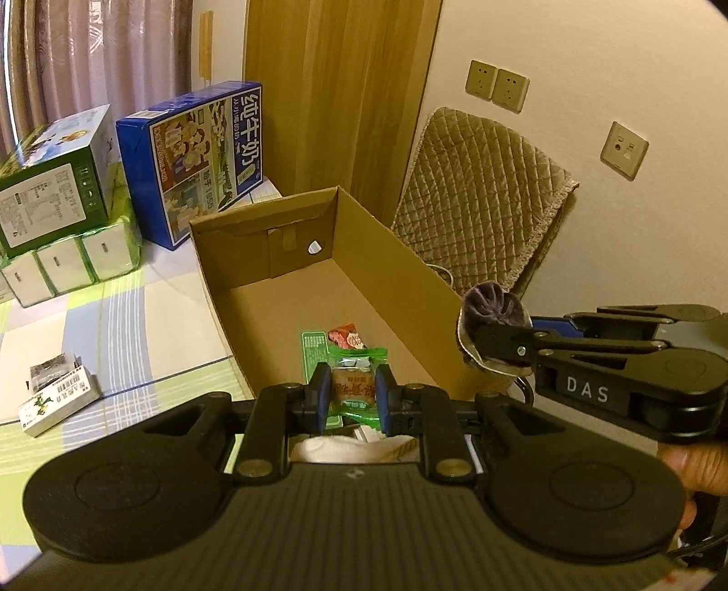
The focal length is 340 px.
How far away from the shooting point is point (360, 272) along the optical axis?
490 mm

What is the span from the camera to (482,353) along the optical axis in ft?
0.639

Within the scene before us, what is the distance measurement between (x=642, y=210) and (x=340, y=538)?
2.396 ft

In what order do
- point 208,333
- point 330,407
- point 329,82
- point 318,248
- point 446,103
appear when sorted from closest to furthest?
point 330,407 < point 208,333 < point 318,248 < point 329,82 < point 446,103

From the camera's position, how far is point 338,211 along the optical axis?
1.591 feet

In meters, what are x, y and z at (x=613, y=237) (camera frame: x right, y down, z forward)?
(0.531, -0.106, 0.547)

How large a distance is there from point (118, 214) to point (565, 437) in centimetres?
57.5

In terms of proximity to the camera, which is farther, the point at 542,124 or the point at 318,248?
the point at 542,124

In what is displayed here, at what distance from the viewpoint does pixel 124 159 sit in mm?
420

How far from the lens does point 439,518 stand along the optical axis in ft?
0.153

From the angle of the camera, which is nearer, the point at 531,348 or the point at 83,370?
the point at 531,348

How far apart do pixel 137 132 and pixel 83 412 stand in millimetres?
385

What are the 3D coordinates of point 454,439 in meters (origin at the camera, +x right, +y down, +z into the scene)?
(0.023, 0.035, 0.071)

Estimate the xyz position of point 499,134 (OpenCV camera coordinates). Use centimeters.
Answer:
(32.1, -34.5, 65.3)

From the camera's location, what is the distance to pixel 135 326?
0.403 meters

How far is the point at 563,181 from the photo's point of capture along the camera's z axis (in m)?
0.557

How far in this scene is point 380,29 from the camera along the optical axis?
2.084ft

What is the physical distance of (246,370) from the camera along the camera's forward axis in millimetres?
386

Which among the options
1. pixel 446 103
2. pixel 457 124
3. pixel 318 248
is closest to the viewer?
pixel 318 248

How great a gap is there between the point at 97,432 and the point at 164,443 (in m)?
0.370

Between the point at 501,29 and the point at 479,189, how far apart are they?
0.411m

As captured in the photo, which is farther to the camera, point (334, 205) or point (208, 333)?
point (334, 205)

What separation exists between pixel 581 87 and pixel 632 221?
0.287m
